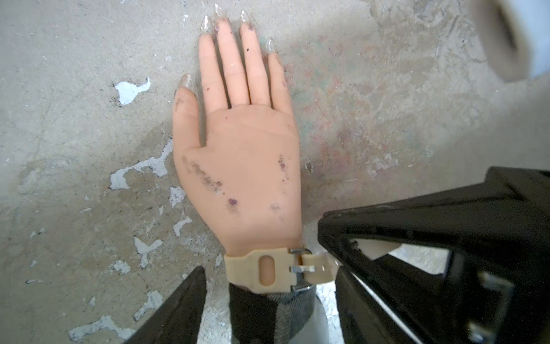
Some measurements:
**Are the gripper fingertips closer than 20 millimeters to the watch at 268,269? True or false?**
True.

